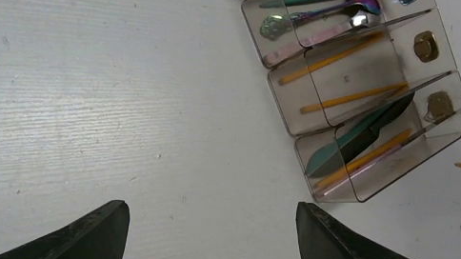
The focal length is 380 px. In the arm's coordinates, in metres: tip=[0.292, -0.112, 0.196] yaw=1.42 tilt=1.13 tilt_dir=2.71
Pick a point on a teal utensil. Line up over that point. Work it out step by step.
Teal utensil: at (357, 130)
Going straight down, the gripper lands at: (109, 221)
Gap right in the picture ≈ 0.282 m
Gap up in the picture ≈ 0.111 m
Picture right, in the arm's axes = (cos(yaw), sin(yaw)) = (cos(1.42), sin(1.42)) = (0.150, 0.989)
Picture up, in the arm's axes = (-sin(yaw), cos(yaw)) = (-0.989, 0.150)
Move = gap right × picture right + gap up × picture up = 0.282 × (0.150, 0.989) + 0.111 × (-0.989, 0.150) = (-0.067, 0.296) m
Goal = tip + move = (0.292, -0.112) + (-0.067, 0.296) = (0.225, 0.184) m
Length of the move = √((-0.067)² + 0.296²) = 0.303 m
Lined up to begin with (within 0.02 m)? 0.303 ≥ 0.02, so no
